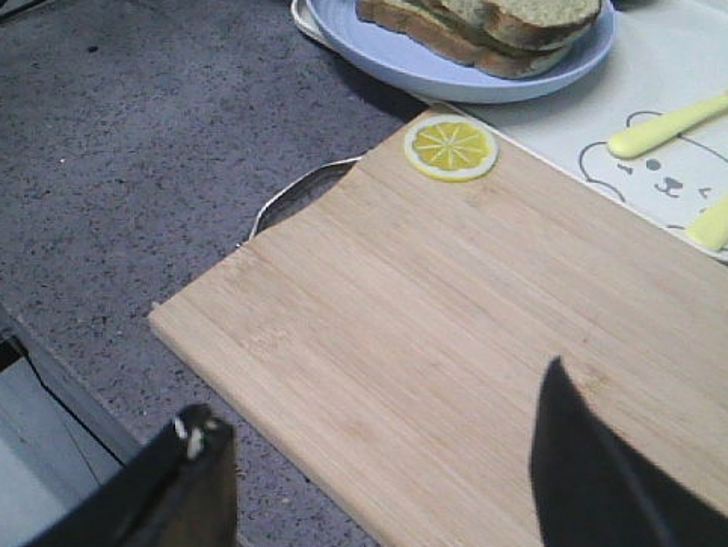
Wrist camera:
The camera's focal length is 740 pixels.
Find the distance between the point at (529, 318) and the camera. Measure in millimetres. Just the number. 385
Estimate how far the point at (694, 103) lies from the point at (653, 525) in the physical scene. Measure in millimetres. Just the number. 510
Between the point at (336, 17) and the point at (542, 357), which is at greater depth? point at (336, 17)
What distance is there between the point at (361, 136) and the point at (542, 357)? Measure in millimetres. Just the number. 200
Is the point at (694, 103) at less than 270 mm from the camera? (yes/no) no
Say the depth of the point at (361, 136). Measure in millimetres. Just the number. 491
